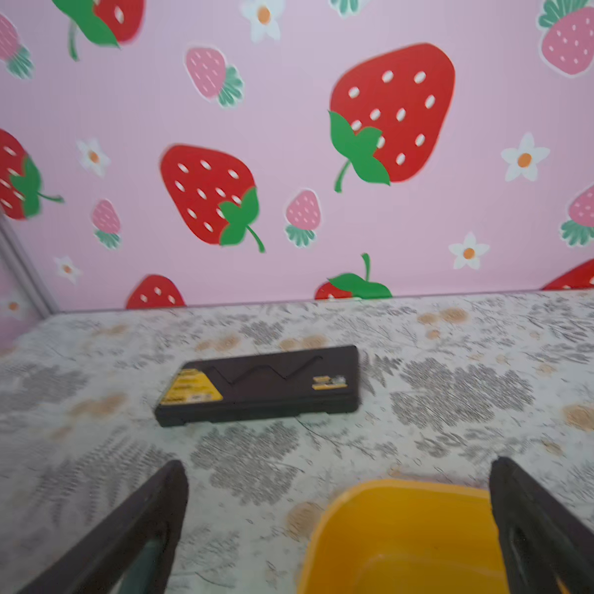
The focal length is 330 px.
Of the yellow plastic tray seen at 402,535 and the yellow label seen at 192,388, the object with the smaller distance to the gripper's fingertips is the yellow plastic tray.
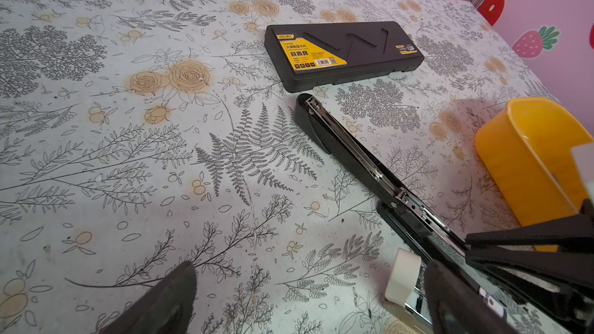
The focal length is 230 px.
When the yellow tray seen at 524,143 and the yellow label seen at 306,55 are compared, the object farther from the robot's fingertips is the yellow tray.
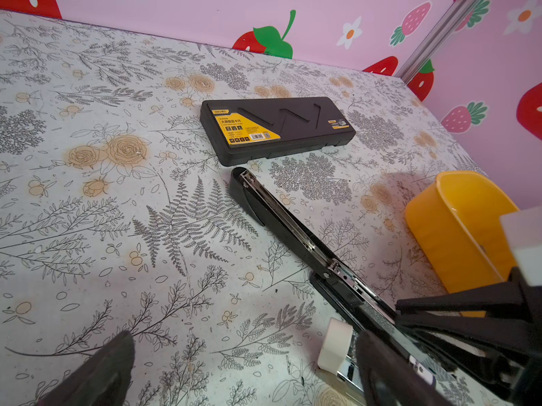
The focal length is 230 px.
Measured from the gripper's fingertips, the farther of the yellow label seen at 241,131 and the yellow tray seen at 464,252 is the yellow tray.
